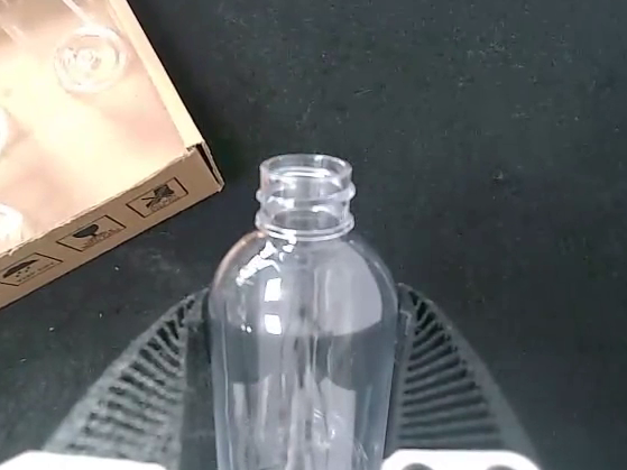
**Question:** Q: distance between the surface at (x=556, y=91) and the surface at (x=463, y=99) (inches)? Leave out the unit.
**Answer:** 1.7

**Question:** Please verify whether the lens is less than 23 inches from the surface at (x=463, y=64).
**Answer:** yes

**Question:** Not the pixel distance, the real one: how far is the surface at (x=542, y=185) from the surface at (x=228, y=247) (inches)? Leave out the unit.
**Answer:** 5.8

